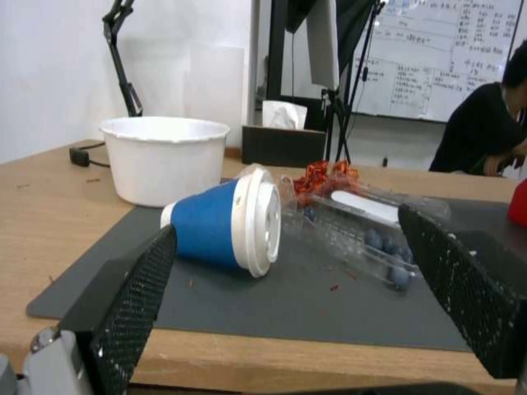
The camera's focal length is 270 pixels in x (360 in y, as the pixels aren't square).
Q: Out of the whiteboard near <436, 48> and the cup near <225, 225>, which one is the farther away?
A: I think the whiteboard.
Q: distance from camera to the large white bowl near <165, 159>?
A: 40.2cm.
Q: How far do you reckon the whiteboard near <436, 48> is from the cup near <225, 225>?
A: Roughly 286.9cm in a straight line.
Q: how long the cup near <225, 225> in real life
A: About 11.9cm, I think.
